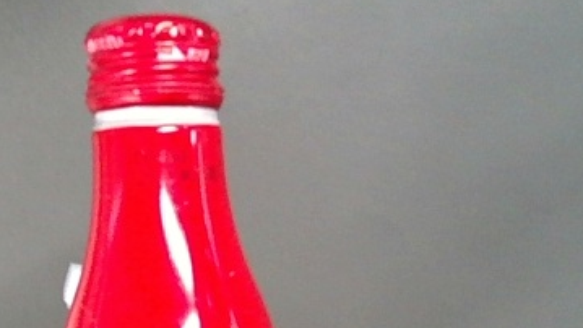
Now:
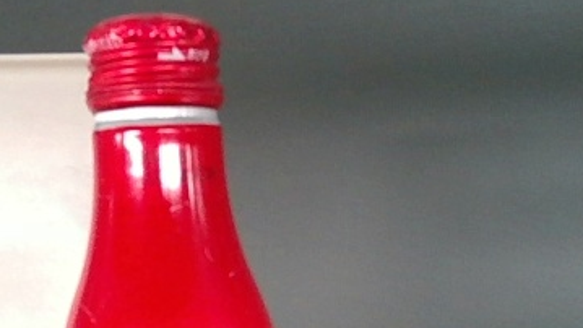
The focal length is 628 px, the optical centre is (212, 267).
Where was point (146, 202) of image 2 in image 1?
moved
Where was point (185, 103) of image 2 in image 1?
moved
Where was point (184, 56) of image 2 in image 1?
moved
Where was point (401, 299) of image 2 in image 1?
out of view
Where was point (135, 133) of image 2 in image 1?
moved
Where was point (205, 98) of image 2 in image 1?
moved
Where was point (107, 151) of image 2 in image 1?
moved
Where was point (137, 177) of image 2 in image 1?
moved
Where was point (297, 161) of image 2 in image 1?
out of view
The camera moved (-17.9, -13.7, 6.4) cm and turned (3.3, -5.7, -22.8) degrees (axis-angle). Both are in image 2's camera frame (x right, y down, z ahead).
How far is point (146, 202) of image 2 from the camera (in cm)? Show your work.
In image 1: it moved, so can't triangulate
Depth: about 11.9 cm
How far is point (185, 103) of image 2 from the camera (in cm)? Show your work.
In image 1: it moved, so can't triangulate
Depth: about 12.0 cm
